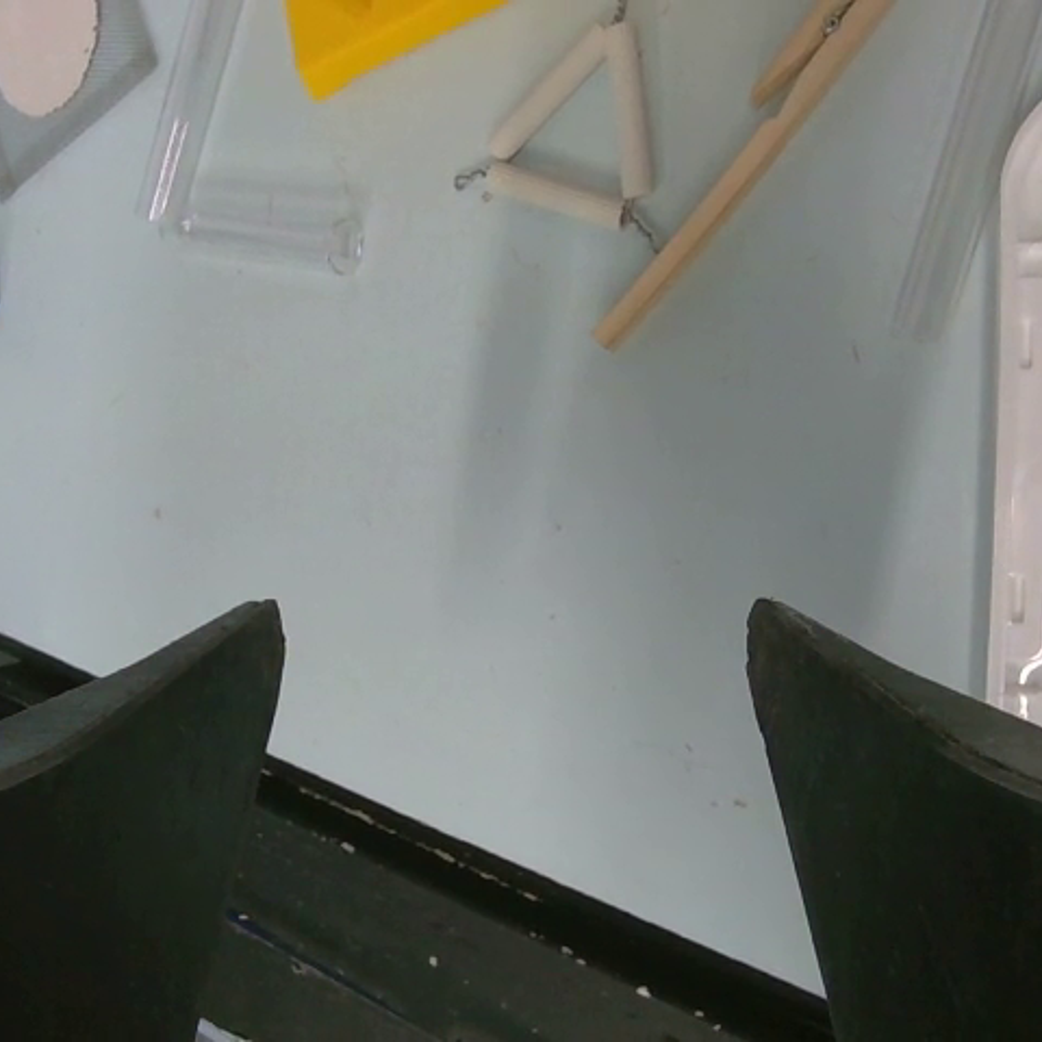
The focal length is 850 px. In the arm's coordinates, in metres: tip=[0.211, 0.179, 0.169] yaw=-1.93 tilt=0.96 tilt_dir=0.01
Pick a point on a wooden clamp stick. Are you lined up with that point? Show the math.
Wooden clamp stick: pixel (839, 42)
Spot straight below the gripper: (726, 568)
Offset right in the image ≈ 0.038 m
Offset up in the image ≈ 0.157 m
Image right, in the arm's axes = (cos(yaw), sin(yaw)) = (cos(-1.93), sin(-1.93)) = (-0.352, -0.936)
Image up, in the arm's axes = (-sin(yaw), cos(yaw)) = (0.936, -0.352)
Move = offset right × image right + offset up × image up = 0.038 × (-0.352, -0.936) + 0.157 × (0.936, -0.352) = (0.134, -0.091) m
New position = tip + move = (0.211, 0.179) + (0.134, -0.091) = (0.345, 0.088) m
Length of the move = √(0.134² + (-0.091)²) = 0.162 m
Lined up (within 0.02 m)? 0.162 ≥ 0.02, so no
